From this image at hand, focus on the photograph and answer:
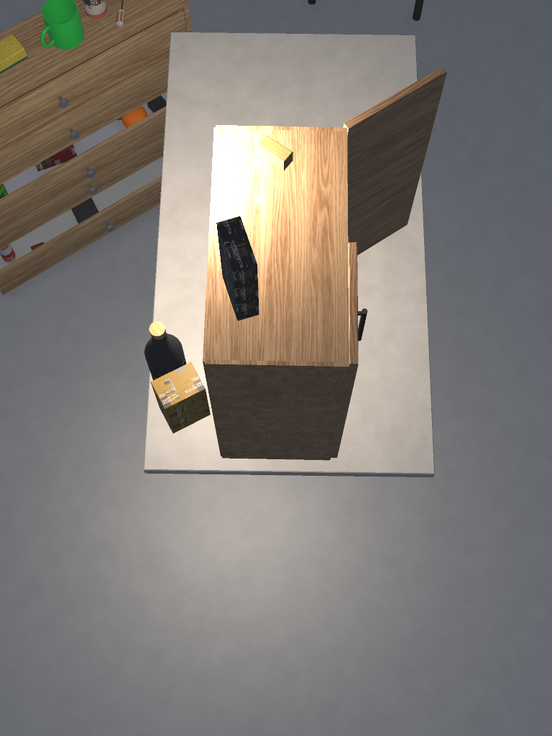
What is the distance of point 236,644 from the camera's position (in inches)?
109.64

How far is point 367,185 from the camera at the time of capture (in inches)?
76.54

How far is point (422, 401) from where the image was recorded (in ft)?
6.936

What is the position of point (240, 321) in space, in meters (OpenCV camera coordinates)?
(-0.057, -0.074, 1.571)

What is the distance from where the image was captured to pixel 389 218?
7.079ft

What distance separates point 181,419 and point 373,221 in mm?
588

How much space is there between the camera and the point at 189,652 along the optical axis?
2777mm

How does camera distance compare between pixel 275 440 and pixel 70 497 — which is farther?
pixel 70 497

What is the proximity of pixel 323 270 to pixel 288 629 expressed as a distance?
1.496m

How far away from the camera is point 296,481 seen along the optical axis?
2.950m

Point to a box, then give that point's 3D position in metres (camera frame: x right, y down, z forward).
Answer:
(181, 397), at (-0.185, 0.058, 1.938)

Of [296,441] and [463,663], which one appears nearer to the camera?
[296,441]

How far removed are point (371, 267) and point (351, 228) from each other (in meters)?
0.173

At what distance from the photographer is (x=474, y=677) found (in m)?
2.755

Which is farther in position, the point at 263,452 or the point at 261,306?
the point at 263,452

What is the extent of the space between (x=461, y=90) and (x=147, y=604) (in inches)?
79.63

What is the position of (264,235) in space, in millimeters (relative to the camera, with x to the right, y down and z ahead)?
(-19, -218, 1625)

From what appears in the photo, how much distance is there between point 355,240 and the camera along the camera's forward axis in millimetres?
2148
